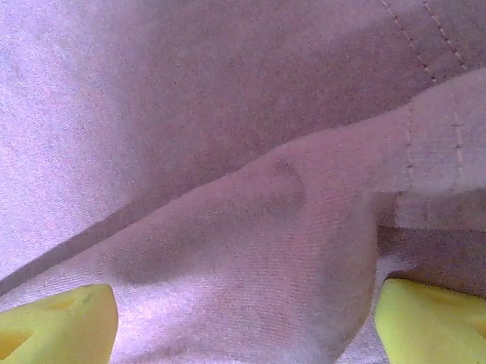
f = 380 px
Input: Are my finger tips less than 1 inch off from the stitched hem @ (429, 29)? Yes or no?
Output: No.
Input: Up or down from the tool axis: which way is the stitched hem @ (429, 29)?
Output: Up.
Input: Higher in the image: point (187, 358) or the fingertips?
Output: The fingertips.
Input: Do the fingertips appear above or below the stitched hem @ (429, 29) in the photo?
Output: Below.
